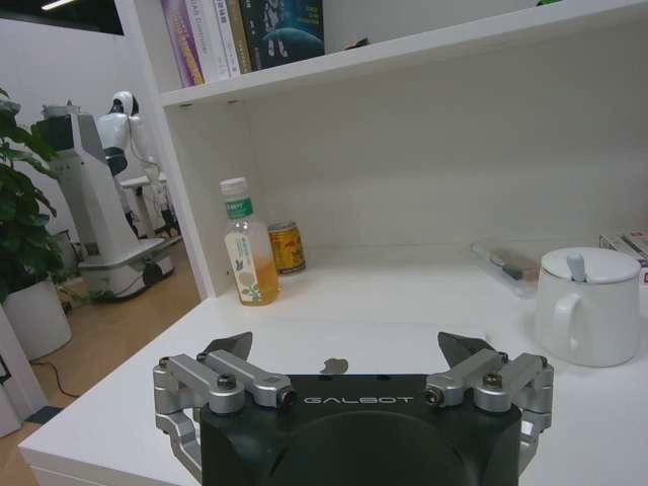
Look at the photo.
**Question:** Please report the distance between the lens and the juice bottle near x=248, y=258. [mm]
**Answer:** about 615 mm

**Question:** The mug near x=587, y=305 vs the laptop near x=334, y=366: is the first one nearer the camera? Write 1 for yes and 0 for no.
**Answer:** 1

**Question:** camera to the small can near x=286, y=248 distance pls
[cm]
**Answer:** about 73 cm

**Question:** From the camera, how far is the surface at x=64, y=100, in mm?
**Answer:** about 3942 mm

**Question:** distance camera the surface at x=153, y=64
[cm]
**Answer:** about 59 cm

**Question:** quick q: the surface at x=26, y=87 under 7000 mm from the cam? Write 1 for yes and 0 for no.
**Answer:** 1

